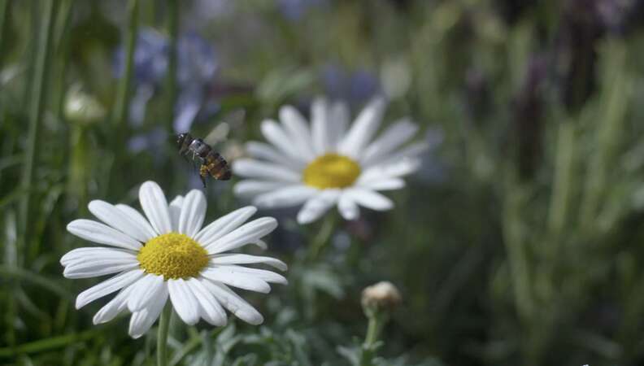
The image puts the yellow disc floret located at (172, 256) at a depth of 24.9 cm.
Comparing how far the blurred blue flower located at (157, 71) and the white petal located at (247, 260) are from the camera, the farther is the blurred blue flower.
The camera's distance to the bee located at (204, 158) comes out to 27.6 cm.
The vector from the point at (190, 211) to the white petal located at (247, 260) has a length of 2.3 cm.
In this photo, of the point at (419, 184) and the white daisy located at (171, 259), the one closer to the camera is the white daisy located at (171, 259).
